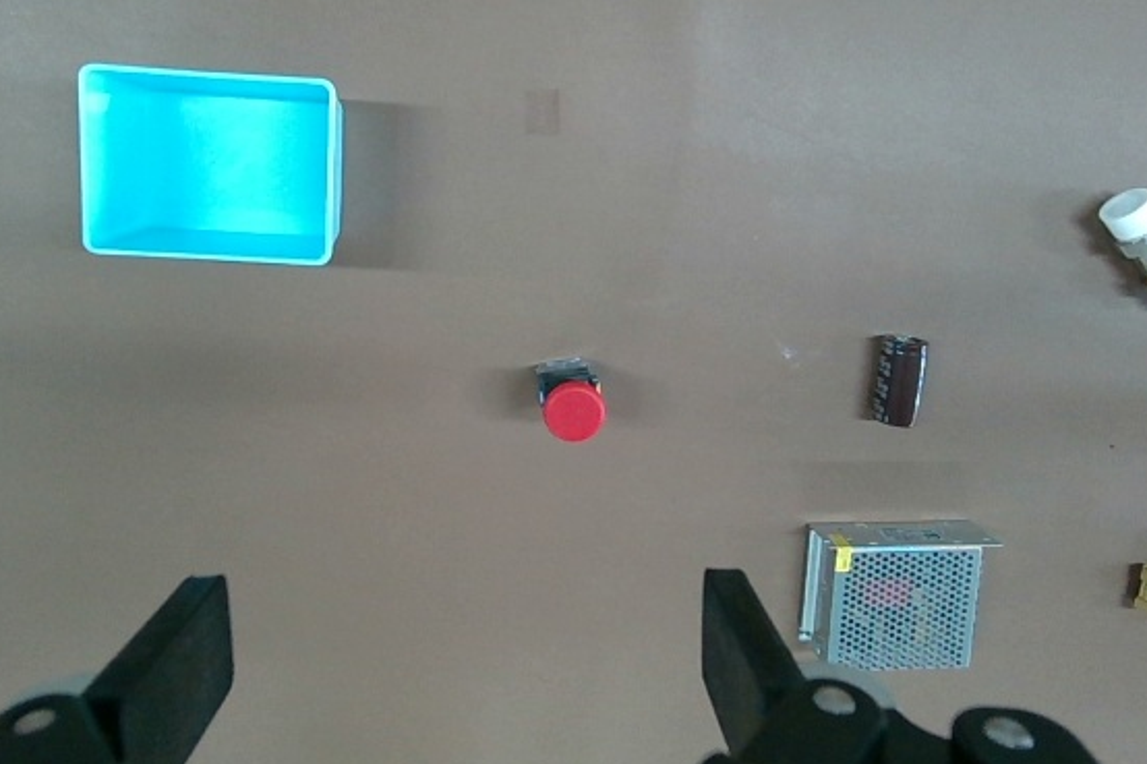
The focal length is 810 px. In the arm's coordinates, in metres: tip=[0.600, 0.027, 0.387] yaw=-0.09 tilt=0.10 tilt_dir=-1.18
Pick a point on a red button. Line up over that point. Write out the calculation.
Red button: pixel (572, 408)
Going straight down, the gripper lands at: (479, 276)
Error right in the picture: about 0.056 m
Error up in the picture: about -0.073 m
Picture right, in the arm's axes = (cos(yaw), sin(yaw)) = (cos(-0.09), sin(-0.09)) = (0.996, -0.090)
Picture up, in the arm's axes = (-sin(yaw), cos(yaw)) = (0.090, 0.996)
Move = error right * picture right + error up * picture up = 0.056 * (0.996, -0.090) + (-0.073) * (0.090, 0.996) = (0.049, -0.078) m
Target = tip + move = (0.600, 0.027) + (0.049, -0.078) = (0.649, -0.051) m
Length of the move = sqrt(0.049^2 + (-0.078)^2) = 0.092 m
Lined up before moving (within 0.02 m)? 0.092 >= 0.02, so no
